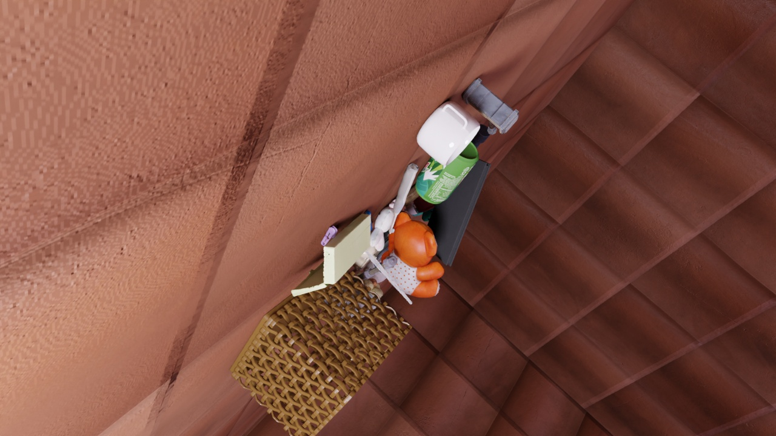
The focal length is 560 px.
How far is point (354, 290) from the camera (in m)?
1.473
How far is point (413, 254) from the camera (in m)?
1.165
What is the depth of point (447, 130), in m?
0.882
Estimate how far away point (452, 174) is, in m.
1.152
